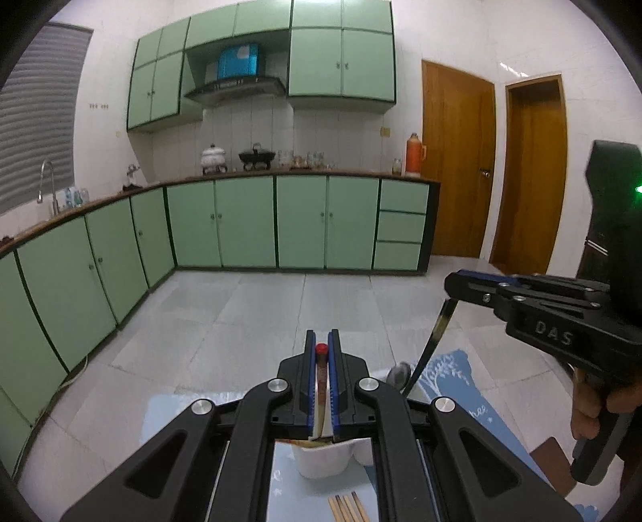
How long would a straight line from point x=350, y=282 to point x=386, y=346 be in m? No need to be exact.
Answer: Approx. 0.7 meters.
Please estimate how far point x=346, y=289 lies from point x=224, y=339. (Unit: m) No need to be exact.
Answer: Approx. 0.9 meters.
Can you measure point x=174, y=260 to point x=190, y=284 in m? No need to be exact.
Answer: Approx. 0.4 meters.
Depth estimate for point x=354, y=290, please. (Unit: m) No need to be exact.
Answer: Approx. 1.7 meters.
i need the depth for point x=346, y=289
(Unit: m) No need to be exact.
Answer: Approx. 1.7 meters.
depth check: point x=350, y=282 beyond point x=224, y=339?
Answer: Yes.
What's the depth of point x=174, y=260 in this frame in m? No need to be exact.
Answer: Approx. 1.9 meters.
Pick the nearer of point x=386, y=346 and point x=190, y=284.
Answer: Point x=386, y=346.
